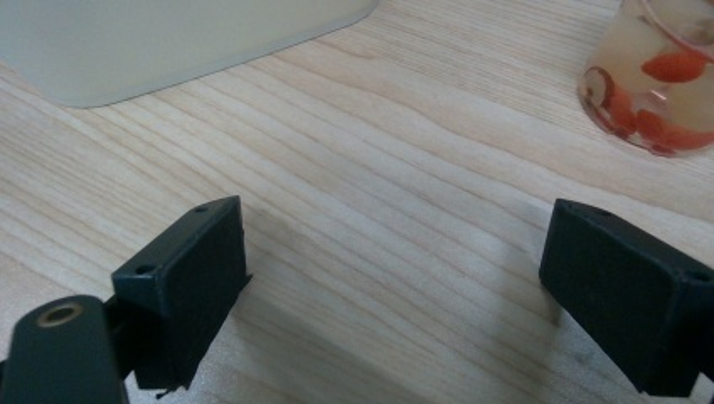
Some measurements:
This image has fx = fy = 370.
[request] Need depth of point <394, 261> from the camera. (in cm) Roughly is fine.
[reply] 10 centimetres
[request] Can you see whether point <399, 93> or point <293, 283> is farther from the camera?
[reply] Point <399, 93>
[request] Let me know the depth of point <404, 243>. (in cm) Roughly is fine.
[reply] 11 centimetres
